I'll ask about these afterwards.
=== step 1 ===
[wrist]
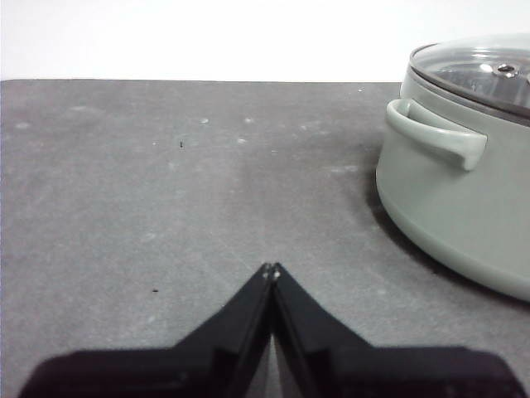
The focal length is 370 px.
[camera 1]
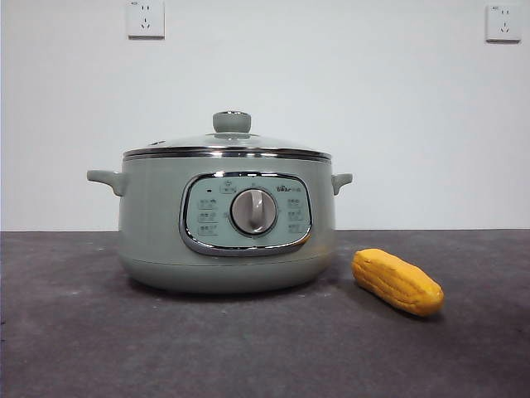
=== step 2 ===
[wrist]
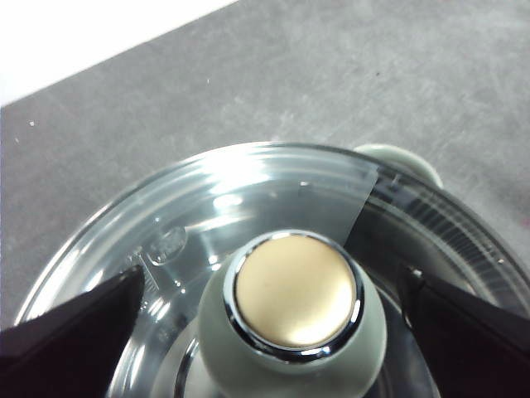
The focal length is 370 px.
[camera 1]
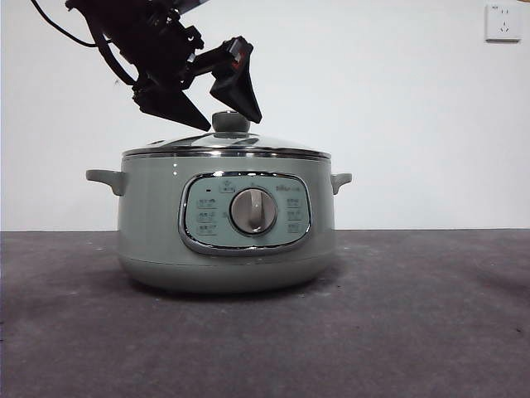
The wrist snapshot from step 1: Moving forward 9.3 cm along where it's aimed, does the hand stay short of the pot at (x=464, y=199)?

Yes.

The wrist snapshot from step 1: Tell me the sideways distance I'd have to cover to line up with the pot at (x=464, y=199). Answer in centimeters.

That's 12.9 cm to the right.

